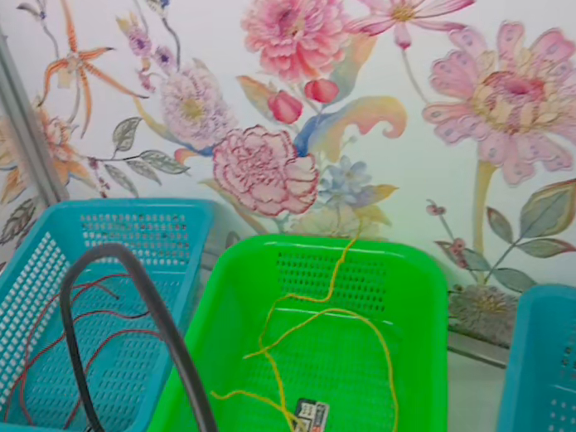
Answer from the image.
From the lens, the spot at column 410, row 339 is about 67.2 centimetres away.
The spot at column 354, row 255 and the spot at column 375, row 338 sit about 9.8 centimetres from each other.
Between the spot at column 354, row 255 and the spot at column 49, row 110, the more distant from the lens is the spot at column 49, row 110.
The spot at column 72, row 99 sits 80.5 centimetres from the camera.
